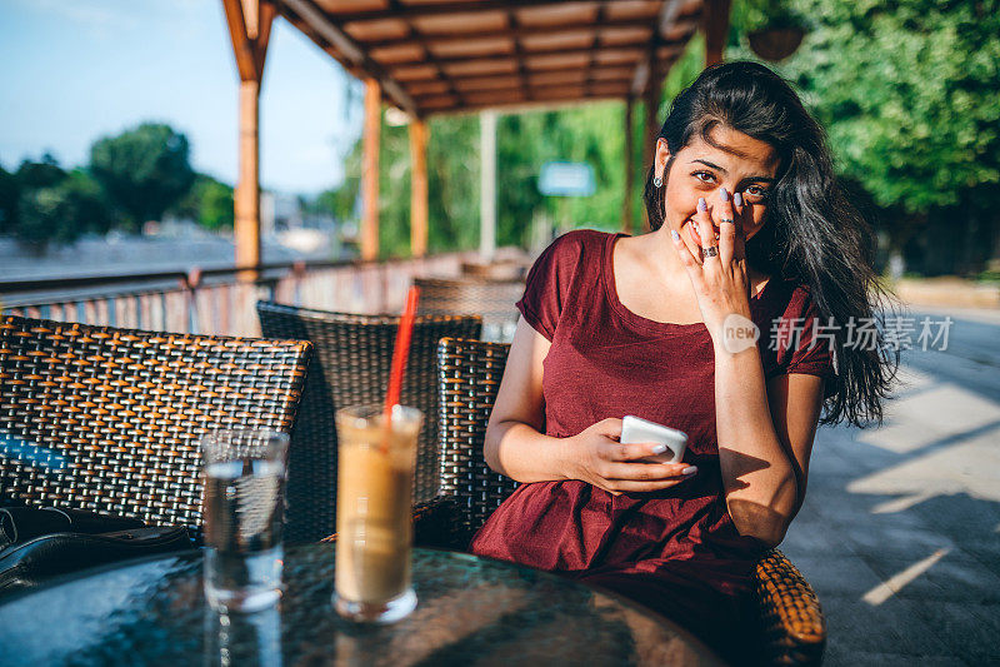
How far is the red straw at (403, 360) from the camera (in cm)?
81.7
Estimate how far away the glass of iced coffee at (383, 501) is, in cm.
76.4
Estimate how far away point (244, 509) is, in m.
0.812
